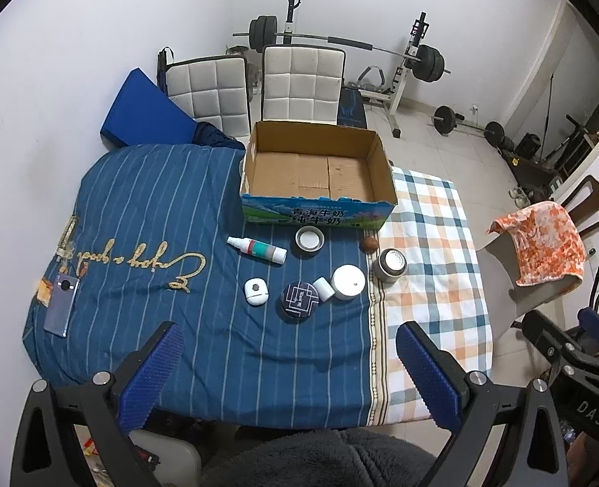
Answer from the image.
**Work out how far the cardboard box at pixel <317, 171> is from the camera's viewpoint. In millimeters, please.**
680 millimeters.

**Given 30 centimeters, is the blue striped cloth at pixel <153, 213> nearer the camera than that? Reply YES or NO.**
NO.

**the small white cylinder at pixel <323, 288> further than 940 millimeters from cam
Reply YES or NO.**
NO.

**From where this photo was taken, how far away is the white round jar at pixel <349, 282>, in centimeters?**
51 centimeters.

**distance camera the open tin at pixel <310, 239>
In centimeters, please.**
57 centimeters.

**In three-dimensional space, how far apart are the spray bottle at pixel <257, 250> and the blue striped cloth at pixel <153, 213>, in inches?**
11 inches.

